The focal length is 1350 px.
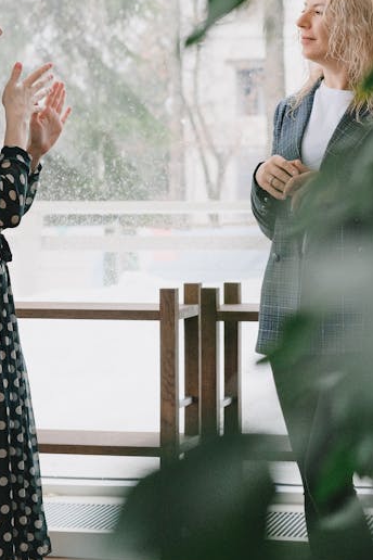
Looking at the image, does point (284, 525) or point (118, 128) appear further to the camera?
point (118, 128)

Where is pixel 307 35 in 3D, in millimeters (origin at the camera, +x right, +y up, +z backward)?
(257, 519, -2827)

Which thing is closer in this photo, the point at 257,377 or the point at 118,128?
the point at 257,377

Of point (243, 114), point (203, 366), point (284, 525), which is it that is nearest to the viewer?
point (284, 525)

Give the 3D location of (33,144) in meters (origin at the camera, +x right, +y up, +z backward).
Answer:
(-0.34, 0.30, -3.02)

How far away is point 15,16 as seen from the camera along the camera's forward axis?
3787mm

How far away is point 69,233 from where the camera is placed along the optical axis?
3801mm

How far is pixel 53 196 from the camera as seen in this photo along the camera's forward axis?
3.80 metres

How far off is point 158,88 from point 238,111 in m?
0.24

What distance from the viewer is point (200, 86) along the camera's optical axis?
3.73 meters

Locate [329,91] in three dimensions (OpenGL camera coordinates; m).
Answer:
(0.31, 0.41, -2.90)

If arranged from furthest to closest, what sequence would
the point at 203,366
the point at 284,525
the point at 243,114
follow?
the point at 243,114 > the point at 203,366 > the point at 284,525

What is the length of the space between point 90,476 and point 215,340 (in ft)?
2.02

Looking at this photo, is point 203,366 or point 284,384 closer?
point 284,384

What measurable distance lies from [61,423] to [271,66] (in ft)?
3.74

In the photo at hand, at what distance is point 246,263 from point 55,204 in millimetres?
642

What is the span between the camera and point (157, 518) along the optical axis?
0.93 ft

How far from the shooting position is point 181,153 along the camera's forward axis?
12.3 ft

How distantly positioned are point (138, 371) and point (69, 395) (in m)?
0.21

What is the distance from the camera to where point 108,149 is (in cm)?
378

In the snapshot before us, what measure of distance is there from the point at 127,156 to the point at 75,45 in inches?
13.7

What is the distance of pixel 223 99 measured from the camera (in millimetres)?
3722

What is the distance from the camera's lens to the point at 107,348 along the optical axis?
3.73 metres
